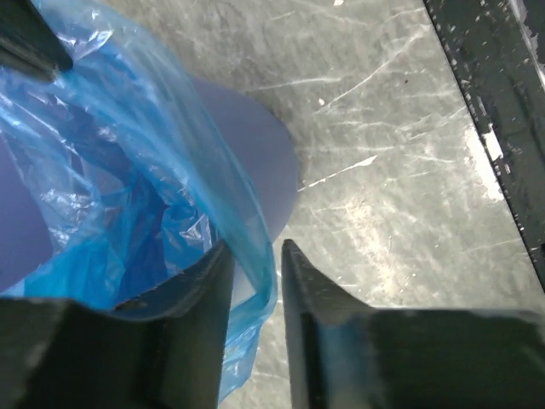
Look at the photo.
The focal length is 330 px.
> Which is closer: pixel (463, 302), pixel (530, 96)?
pixel (530, 96)
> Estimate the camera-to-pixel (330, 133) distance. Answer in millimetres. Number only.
396
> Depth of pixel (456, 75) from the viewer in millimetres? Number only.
342
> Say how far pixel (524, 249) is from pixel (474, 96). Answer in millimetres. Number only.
173
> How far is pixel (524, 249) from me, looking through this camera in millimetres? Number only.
357
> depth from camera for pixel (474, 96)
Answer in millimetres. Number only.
340
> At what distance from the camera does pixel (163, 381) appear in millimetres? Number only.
62
